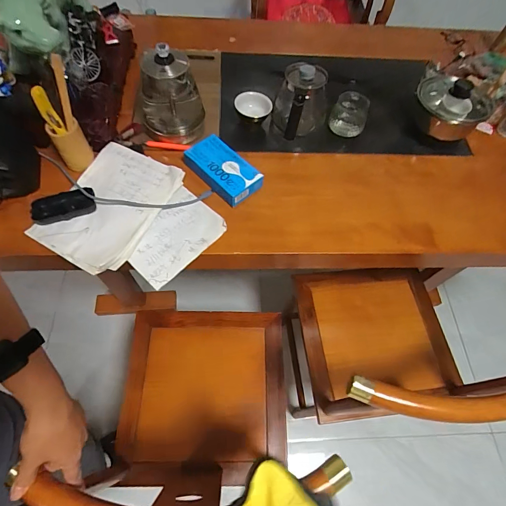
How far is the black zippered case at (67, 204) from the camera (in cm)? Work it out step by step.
Opposite edges: (30, 214), (93, 199)
Physical size ≈ 12.3 cm
Size in the image = sqrt((93 - 30)^2 + (214 - 199)^2) = 65 px
Focal length ≈ 330 px
Depth = focal length * physical size / size in the image = 330 * 12.3 / 65 = 62.4 cm
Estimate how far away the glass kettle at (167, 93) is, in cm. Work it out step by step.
Opposite edges: (167, 44), (167, 141)
Physical size ≈ 20.3 cm
Size in the image = 141 - 44 = 97 px
Depth = focal length * physical size / size in the image = 330 * 20.3 / 97 = 69.1 cm
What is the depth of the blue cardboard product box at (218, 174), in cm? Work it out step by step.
Opposite edges: (192, 145), (252, 194)
Physical size ≈ 16.2 cm
Size in the image = sqrt((252 - 192)^2 + (194 - 145)^2) = 77 px
Depth = focal length * physical size / size in the image = 330 * 16.2 / 77 = 69.4 cm
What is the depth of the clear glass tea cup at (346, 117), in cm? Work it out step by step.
Opposite edges: (357, 92), (341, 137)
Physical size ≈ 11.6 cm
Size in the image = sqrt((357 - 341)^2 + (137 - 92)^2) = 48 px
Depth = focal length * physical size / size in the image = 330 * 11.6 / 48 = 79.8 cm
